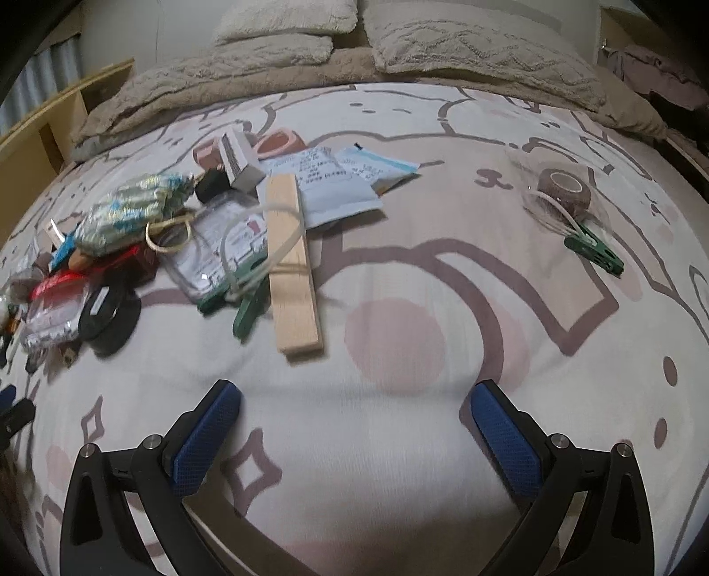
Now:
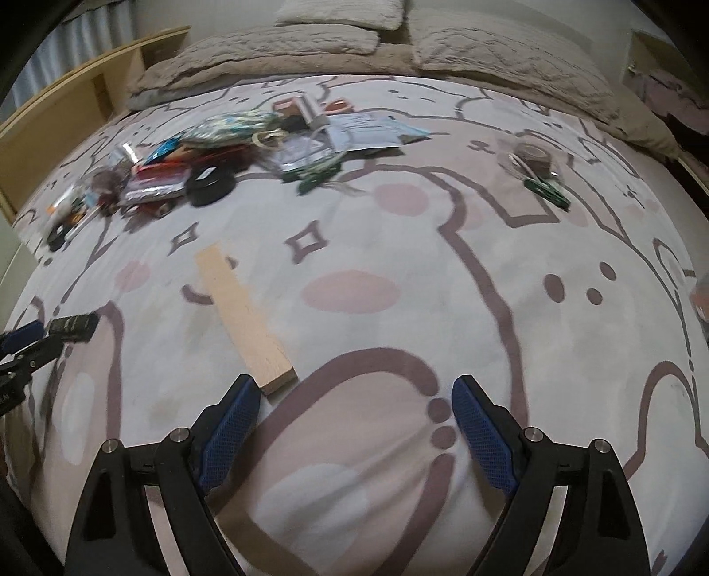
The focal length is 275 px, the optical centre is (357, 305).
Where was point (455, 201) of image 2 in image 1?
[483, 326]
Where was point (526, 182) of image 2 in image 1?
[568, 239]
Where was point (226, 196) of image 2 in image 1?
[130, 338]
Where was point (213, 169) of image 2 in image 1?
[106, 293]
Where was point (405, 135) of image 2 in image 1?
[381, 180]
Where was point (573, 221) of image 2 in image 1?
[629, 295]
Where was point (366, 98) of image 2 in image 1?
[322, 118]
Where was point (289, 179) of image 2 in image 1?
[208, 307]
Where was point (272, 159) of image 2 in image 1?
[180, 264]
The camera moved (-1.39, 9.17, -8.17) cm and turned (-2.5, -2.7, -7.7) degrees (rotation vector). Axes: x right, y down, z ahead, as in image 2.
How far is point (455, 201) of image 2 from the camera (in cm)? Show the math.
Match in image 1: (483, 326)
Lens distortion: too large to triangulate
Depth ≈ 19.3 cm
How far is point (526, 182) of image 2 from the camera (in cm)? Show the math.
Match in image 1: (568, 239)
Lens distortion: too large to triangulate
Depth ≈ 21.3 cm
